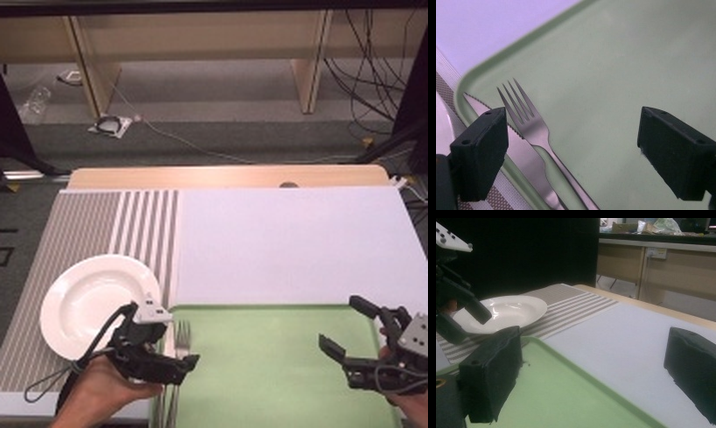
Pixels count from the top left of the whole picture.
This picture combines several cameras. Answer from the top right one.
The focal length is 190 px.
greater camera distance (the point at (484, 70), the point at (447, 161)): the point at (484, 70)
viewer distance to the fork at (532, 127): 7 inches
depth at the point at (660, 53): 9 inches
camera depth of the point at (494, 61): 7 inches
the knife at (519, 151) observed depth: 6 inches
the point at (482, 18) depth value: 8 inches
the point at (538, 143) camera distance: 7 inches
